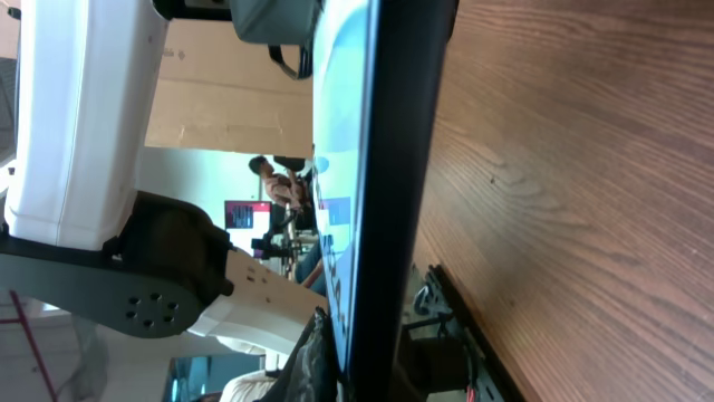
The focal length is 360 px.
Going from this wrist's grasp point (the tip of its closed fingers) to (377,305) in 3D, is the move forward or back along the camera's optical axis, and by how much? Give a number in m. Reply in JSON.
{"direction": "back", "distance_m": 0.036}

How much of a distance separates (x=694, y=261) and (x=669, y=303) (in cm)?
3.4

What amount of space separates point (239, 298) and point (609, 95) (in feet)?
1.15

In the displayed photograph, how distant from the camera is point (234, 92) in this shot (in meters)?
0.77

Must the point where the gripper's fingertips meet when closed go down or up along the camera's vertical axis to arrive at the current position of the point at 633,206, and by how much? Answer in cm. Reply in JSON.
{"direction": "up", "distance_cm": 2.9}

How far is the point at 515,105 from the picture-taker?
1.342 ft

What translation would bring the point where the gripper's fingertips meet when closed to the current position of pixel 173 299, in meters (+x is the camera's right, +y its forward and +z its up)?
(-0.128, 0.160, -0.037)

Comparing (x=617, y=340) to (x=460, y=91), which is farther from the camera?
(x=460, y=91)

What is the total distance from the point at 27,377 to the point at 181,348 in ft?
4.50

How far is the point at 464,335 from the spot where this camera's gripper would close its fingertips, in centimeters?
40.6

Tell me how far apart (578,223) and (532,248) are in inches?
2.48

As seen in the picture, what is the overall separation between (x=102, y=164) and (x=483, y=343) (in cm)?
43.4

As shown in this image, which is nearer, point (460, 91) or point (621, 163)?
point (621, 163)

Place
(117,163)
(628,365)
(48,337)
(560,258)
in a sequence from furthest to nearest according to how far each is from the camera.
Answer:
(48,337), (560,258), (628,365), (117,163)

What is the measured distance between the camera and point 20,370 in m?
3.25

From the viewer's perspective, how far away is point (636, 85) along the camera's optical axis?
10.93 inches

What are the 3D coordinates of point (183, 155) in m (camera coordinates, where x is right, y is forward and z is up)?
(-1.549, 3.277, 0.393)

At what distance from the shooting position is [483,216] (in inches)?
18.16

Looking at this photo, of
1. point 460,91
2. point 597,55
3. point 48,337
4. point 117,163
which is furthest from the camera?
point 48,337

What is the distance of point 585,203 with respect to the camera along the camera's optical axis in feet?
1.04

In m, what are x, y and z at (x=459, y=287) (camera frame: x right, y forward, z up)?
(0.149, 0.512, -0.125)

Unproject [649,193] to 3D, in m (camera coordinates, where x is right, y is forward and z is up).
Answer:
(0.220, 0.266, 0.004)

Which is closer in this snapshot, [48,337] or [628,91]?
[628,91]

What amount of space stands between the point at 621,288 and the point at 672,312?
0.119ft

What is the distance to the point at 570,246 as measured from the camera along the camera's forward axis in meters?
0.33

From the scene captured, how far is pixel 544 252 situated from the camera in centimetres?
36.2

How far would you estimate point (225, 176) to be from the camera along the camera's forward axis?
337.5 cm
